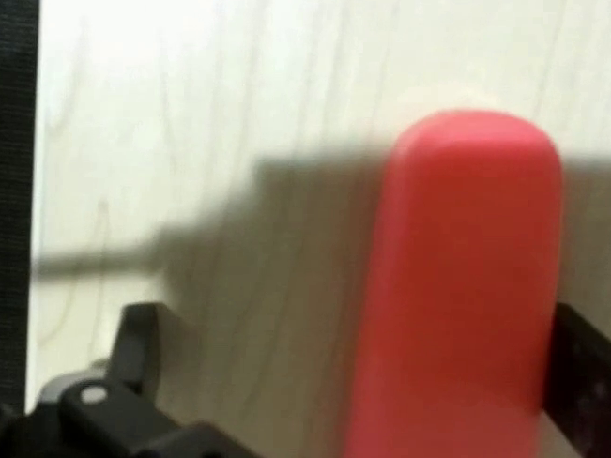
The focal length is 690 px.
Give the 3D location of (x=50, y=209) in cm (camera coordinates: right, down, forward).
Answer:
(-5.7, -0.4, 14.9)

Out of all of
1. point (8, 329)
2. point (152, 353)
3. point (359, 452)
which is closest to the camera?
point (152, 353)

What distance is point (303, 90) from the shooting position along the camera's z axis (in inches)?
5.90

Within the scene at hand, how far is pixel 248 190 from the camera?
153mm

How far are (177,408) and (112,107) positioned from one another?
73 millimetres

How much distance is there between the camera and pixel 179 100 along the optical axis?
0.483ft

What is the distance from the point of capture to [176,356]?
0.527ft

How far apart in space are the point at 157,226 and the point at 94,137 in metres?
0.024

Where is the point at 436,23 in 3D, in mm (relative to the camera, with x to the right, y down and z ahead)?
(27, -42, 149)

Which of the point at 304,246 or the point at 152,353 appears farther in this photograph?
the point at 304,246

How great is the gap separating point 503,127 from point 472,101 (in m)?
0.010

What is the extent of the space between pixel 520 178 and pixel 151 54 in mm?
80

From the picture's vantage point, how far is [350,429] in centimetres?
15.9

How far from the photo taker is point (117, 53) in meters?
0.144

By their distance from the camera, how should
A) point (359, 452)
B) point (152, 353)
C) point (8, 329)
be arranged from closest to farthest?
point (152, 353) → point (359, 452) → point (8, 329)

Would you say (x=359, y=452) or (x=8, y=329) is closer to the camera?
(x=359, y=452)

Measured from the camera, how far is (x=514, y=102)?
15.5 centimetres

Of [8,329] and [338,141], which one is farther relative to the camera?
[8,329]

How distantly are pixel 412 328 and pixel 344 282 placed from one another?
0.067 ft

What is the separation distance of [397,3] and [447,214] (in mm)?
45

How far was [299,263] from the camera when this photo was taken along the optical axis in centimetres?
15.9

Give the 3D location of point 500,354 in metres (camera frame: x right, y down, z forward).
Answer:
(0.041, 0.027, 0.150)

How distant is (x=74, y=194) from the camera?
0.490ft
